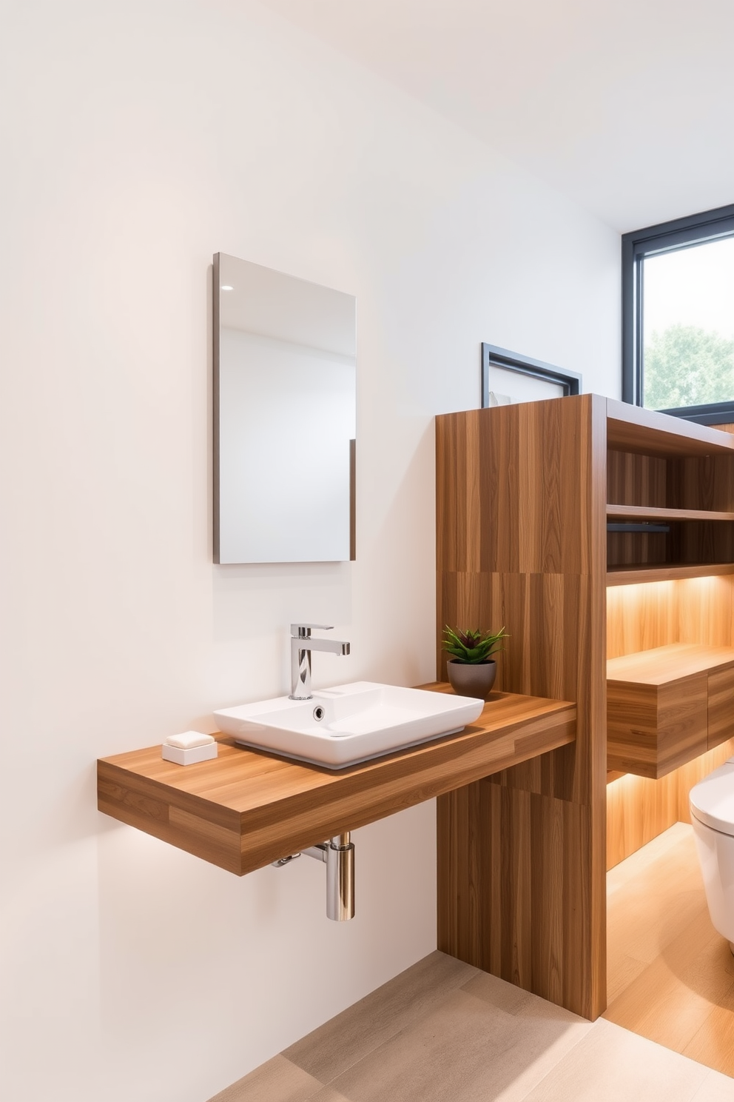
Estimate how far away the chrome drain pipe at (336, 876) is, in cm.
179.3
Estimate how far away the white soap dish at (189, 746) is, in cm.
159.5
